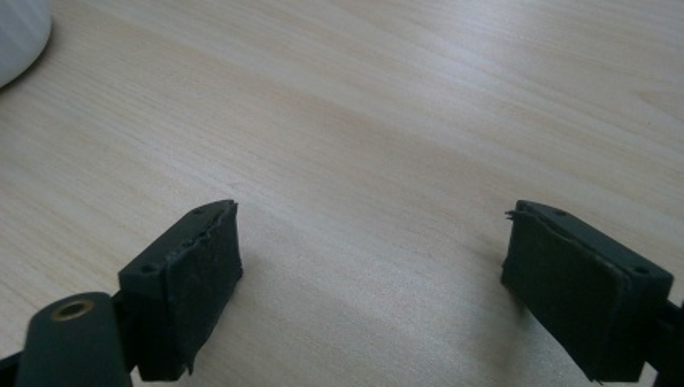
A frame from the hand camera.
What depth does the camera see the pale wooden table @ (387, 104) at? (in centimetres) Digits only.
13.7
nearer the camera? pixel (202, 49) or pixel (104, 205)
pixel (104, 205)
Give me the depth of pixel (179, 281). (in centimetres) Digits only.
6.1
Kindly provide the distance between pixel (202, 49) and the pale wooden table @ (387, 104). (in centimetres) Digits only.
8.5
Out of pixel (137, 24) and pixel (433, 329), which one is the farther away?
pixel (137, 24)
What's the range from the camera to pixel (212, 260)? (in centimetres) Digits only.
7.3
